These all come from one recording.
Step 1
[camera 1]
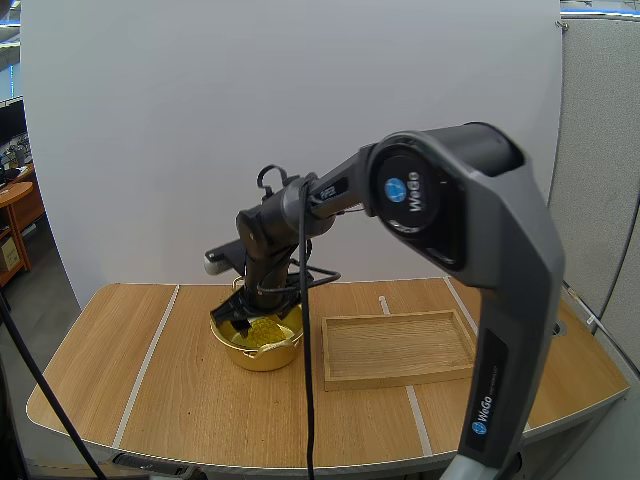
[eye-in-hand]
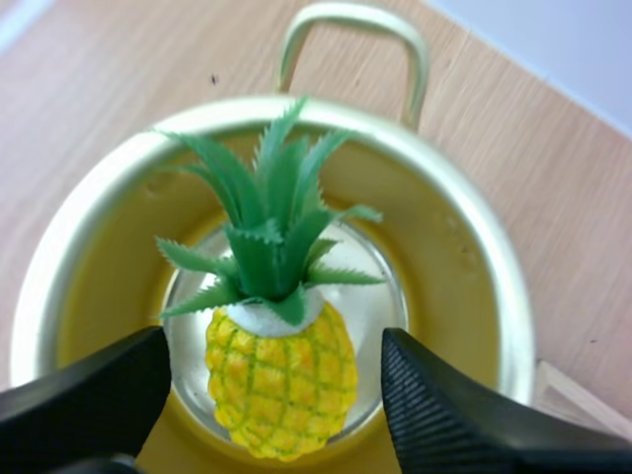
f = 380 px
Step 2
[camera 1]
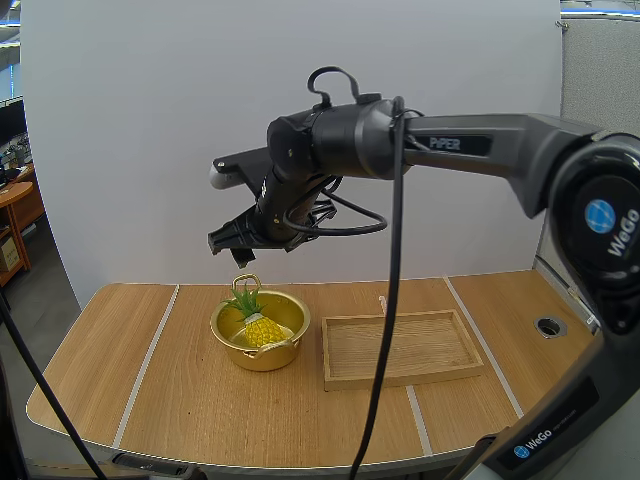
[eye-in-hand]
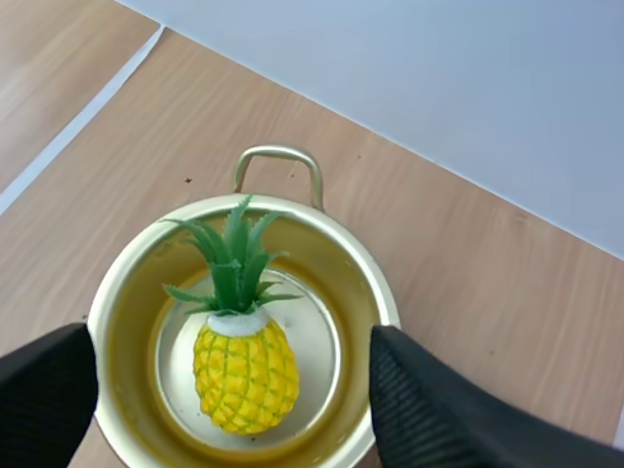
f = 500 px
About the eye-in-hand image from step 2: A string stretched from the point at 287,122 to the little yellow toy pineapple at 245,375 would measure 0.216 meters.
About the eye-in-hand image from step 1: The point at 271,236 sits 0.101 meters from the camera.
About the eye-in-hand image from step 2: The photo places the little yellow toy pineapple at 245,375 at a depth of 0.262 meters.
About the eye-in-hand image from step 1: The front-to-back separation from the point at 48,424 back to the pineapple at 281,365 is 0.059 meters.
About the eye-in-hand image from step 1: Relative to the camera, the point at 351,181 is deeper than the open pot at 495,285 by 0.030 meters.
